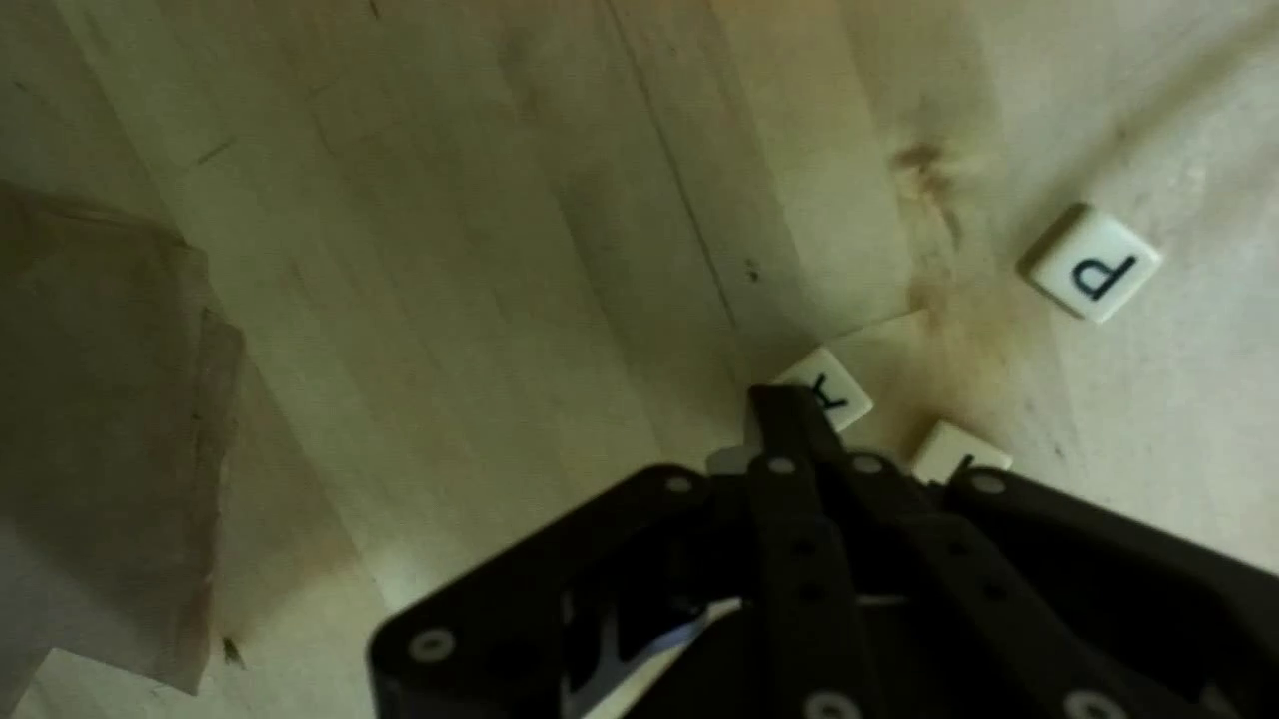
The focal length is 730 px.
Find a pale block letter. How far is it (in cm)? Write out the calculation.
Location: (844, 393)
Edge pixels: (796, 363), (851, 425)
Size in pixels = √((851 − 796)² + (425 − 363)²) = 83 px
Real size ≈ 1.9 cm
Depth = focal length × real size ÷ size in pixels = 730 × 1.9 ÷ 83 = 16.7 cm
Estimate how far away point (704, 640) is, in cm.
9.0
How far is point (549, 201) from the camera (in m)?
0.168
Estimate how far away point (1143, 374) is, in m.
0.161
